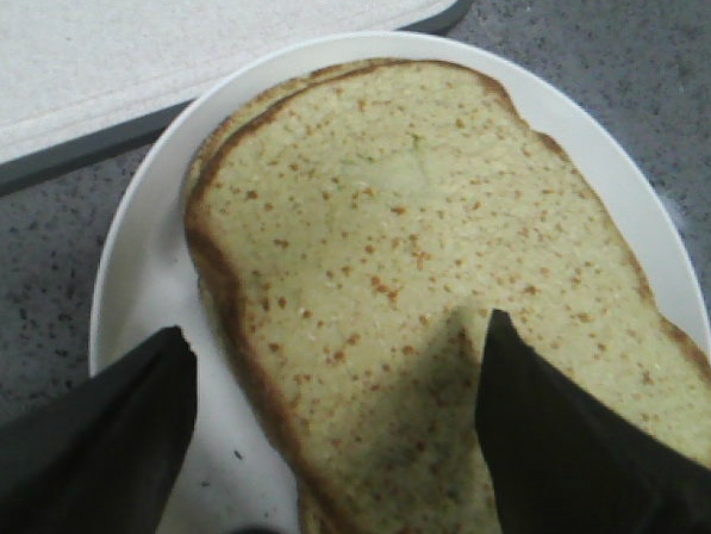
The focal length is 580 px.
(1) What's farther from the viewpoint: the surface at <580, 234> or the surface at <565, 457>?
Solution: The surface at <580, 234>
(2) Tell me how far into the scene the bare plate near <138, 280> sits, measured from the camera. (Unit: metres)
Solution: Approx. 0.150 m
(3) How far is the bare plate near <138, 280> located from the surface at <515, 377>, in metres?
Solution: Approx. 0.096 m
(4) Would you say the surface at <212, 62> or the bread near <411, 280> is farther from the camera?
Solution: The surface at <212, 62>
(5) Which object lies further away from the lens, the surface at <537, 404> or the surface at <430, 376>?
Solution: The surface at <430, 376>
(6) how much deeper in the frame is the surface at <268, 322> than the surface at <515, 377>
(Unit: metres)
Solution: Approx. 0.022 m
